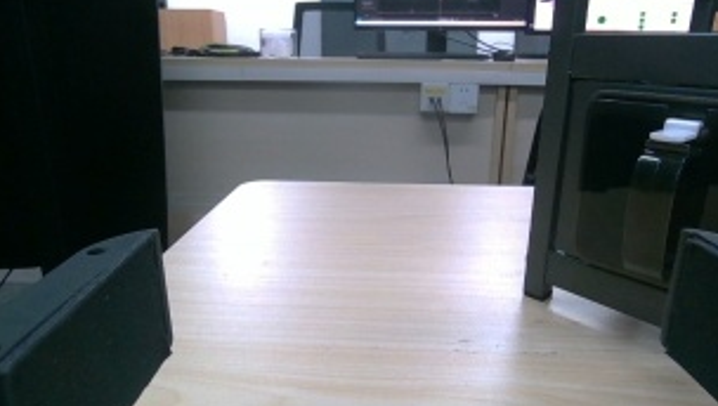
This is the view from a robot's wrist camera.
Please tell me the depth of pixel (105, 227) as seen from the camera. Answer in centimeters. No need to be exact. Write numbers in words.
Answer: One hundred thirty-four centimetres.
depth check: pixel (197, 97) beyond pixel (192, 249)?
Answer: Yes.
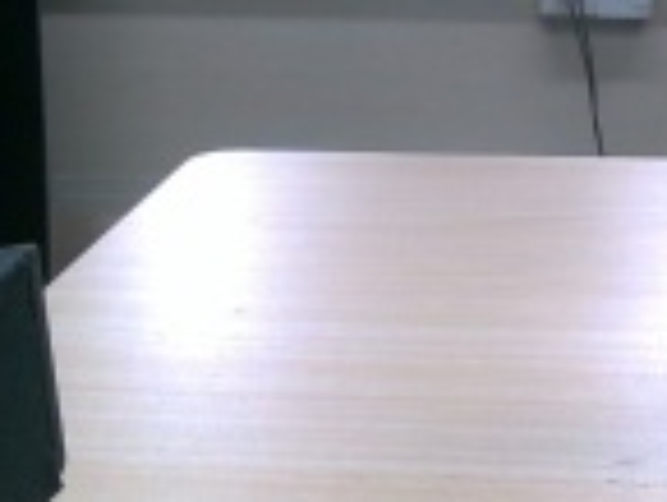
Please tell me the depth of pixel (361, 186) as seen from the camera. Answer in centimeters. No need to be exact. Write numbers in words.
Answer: Fifty centimetres.
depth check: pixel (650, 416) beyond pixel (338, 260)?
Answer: No.
